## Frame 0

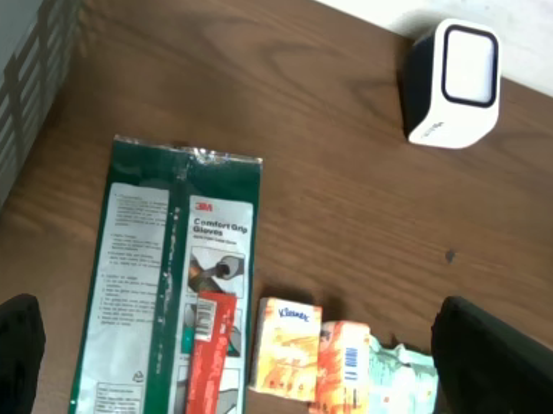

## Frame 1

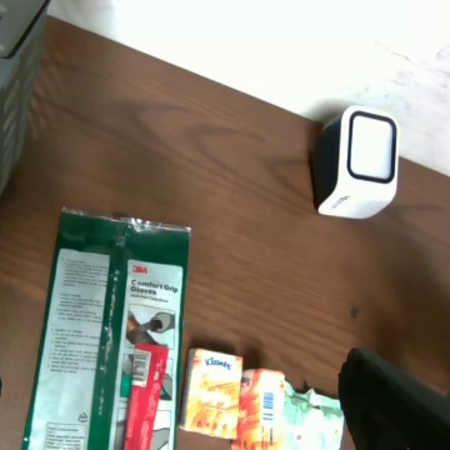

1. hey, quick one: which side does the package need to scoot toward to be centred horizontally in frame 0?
right
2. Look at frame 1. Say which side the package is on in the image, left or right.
left
